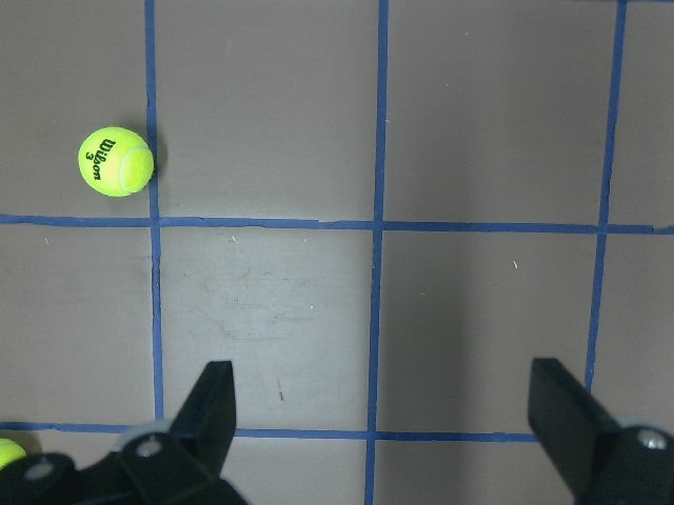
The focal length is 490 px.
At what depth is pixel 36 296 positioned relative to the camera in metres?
0.538

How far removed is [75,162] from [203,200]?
140 millimetres

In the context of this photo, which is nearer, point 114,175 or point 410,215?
point 114,175

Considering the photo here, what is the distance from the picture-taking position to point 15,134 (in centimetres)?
51.5

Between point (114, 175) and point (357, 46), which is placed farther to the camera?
point (357, 46)

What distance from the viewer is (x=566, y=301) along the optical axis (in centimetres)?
53.5

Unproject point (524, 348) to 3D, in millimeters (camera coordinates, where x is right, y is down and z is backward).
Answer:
(197, 108, -542)

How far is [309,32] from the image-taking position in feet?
1.644

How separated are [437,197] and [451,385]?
210mm

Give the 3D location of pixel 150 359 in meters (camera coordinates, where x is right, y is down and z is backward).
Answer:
(-0.217, 0.121, -0.546)

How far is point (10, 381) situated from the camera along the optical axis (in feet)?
1.804

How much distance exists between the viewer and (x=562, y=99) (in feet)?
1.668

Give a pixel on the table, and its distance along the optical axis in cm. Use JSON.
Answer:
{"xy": [379, 389], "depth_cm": 54.9}

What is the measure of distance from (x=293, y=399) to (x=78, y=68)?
41.8 centimetres

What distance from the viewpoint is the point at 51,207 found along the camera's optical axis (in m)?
0.525

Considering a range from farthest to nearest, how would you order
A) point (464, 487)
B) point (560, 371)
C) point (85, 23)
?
1. point (464, 487)
2. point (85, 23)
3. point (560, 371)

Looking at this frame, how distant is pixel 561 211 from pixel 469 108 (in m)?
0.147

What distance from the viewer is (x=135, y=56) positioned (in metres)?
0.505
